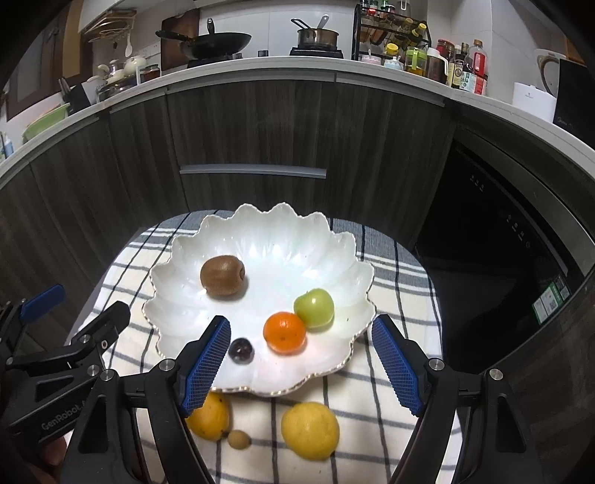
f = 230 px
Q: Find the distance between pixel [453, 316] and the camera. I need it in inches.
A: 21.4 in
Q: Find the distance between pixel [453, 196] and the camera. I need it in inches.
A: 22.5 in
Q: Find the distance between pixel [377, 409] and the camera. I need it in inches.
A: 8.2 in
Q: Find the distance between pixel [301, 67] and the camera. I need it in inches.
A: 19.6 in
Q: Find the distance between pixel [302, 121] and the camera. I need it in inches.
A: 24.9 in
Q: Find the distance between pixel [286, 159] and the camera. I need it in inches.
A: 28.9 in
